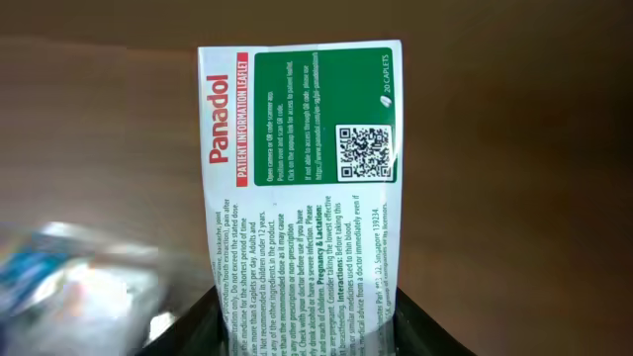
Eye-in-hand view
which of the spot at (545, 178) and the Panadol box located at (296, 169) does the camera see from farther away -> the spot at (545, 178)
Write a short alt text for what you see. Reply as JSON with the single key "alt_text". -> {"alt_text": "A white and green Panadol box held in front of a blurry brown background"}
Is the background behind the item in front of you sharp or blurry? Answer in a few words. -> Blurry
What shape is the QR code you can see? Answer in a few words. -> Square
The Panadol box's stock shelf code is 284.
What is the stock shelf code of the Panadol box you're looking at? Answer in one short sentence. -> The Panadol box's stock shelf code is 284.
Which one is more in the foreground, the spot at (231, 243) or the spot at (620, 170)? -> the spot at (231, 243)
